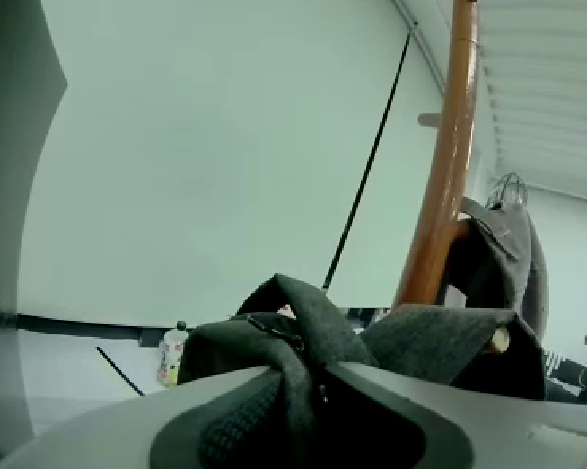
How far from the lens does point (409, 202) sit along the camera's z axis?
1725mm

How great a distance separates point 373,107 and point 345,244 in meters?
0.782

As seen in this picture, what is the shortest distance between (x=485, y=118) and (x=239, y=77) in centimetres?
271.1

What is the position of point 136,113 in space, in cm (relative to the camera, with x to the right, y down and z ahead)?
(-44.9, -35.0, 58.1)

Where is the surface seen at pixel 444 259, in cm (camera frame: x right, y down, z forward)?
(12.1, 1.9, 17.2)

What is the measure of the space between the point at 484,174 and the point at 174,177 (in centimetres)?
348.0

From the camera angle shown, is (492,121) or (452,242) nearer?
(452,242)

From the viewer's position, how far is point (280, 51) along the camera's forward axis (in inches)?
31.69

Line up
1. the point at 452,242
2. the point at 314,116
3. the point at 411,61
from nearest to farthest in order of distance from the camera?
1. the point at 452,242
2. the point at 314,116
3. the point at 411,61

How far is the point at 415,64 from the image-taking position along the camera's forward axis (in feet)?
4.660

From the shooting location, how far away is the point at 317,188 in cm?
108.3

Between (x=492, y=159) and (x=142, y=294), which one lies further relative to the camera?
(x=492, y=159)

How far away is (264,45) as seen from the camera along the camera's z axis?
2.496ft

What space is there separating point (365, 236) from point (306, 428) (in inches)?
55.43

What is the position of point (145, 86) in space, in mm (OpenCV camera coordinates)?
(-427, -433, 576)

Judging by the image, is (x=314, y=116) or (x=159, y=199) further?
(x=314, y=116)

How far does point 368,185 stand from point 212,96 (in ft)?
3.101

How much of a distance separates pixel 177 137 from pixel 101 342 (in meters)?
0.724

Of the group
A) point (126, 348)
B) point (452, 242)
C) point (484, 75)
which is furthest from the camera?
point (484, 75)

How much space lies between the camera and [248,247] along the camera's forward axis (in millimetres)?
918

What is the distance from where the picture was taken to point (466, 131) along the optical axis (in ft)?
0.568

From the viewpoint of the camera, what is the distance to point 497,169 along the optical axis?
286.1cm

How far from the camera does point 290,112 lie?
35.41 inches
